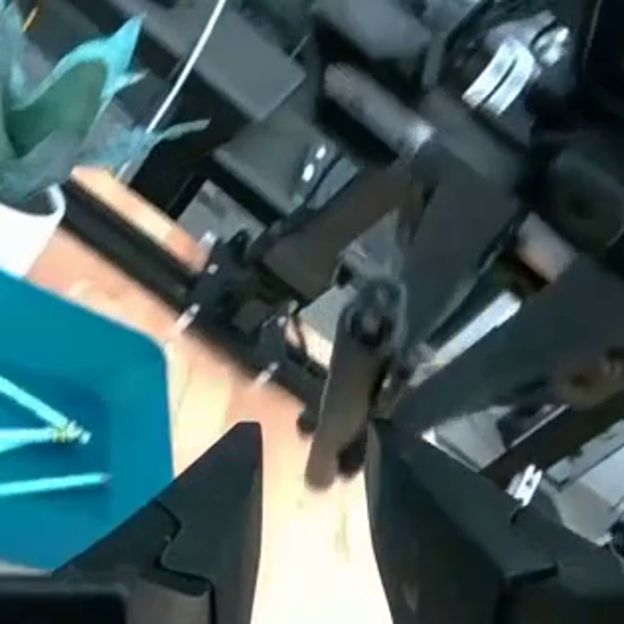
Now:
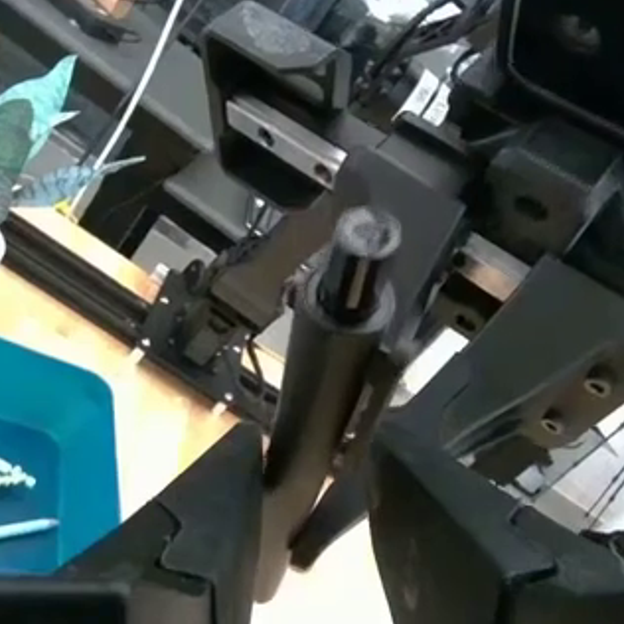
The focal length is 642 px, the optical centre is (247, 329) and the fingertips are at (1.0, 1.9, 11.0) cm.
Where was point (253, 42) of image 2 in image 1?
[355, 23]
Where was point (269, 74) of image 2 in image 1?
[364, 51]
